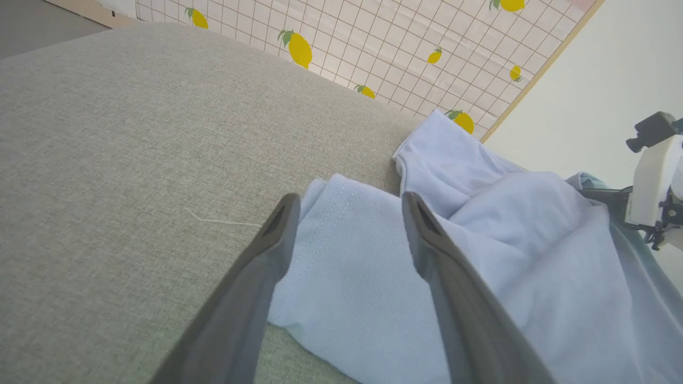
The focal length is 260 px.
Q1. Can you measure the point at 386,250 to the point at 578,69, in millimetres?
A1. 1127

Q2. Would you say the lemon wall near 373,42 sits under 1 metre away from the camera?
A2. Yes

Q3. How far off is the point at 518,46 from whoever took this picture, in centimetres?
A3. 70.3

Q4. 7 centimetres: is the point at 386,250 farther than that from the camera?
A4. Yes

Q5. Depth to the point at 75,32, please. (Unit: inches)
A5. 32.6

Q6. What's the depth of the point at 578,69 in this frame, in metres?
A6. 0.846

